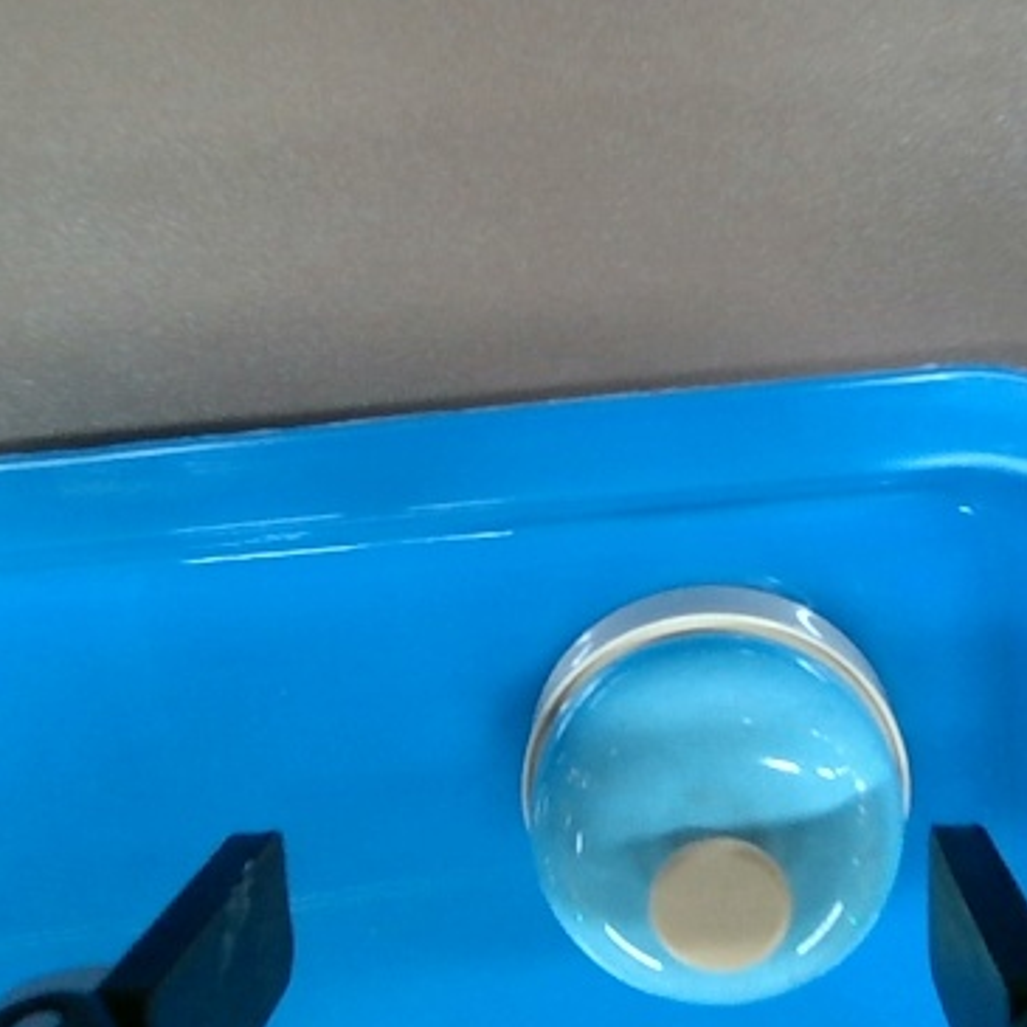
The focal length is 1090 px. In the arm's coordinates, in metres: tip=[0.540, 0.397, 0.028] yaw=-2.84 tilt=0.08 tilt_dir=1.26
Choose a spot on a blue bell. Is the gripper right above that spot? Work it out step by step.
Blue bell: pixel (718, 792)
Spot straight below the gripper: (607, 848)
Gap right in the image ≈ 0.017 m
Gap up in the image ≈ 0.014 m
Image right, in the arm's axes = (cos(yaw), sin(yaw)) = (cos(-2.84), sin(-2.84)) = (-0.955, -0.297)
Image up, in the arm's axes = (-sin(yaw), cos(yaw)) = (0.297, -0.955)
Move = gap right × image right + gap up × image up = 0.017 × (-0.955, -0.297) + 0.014 × (0.297, -0.955) = (-0.012, -0.018) m
Target = tip + move = (0.540, 0.397) + (-0.012, -0.018) = (0.528, 0.379) m
Distance to move = √((-0.012)² + (-0.018)²) = 0.022 m
Lined up (within 0.02 m)? 0.022 ≥ 0.02, so no
